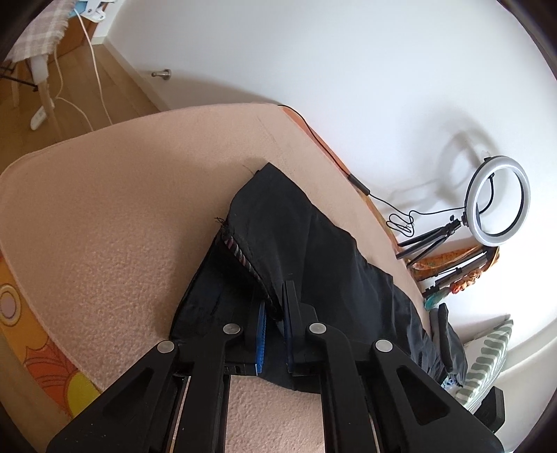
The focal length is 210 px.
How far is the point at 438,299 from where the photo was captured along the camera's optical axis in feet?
1.672

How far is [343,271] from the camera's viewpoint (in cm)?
21.1

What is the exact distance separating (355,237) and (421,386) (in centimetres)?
30.6

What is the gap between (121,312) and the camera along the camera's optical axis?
83mm

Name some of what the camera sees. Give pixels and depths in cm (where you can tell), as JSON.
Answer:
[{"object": "black pants", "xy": [313, 244], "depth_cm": 20.6}, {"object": "pink blanket", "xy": [122, 208], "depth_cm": 10.4}, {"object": "ring light", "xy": [497, 200]}]

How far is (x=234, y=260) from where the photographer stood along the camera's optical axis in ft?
0.431

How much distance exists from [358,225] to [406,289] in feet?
0.763

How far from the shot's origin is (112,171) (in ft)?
0.352

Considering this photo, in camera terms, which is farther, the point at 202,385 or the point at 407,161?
the point at 407,161

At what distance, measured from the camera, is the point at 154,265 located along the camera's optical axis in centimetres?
10.8

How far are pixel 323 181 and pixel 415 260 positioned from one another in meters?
0.379

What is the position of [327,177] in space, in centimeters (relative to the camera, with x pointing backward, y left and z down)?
(-37.5, -9.8, -9.7)

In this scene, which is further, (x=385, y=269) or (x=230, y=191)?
(x=385, y=269)

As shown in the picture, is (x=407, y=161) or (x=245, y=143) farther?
(x=407, y=161)

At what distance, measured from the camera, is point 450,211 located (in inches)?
18.19

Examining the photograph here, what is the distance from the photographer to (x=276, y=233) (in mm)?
178

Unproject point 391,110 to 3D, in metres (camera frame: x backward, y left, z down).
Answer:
(-0.407, -0.290, -0.296)

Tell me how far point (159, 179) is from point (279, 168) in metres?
0.167
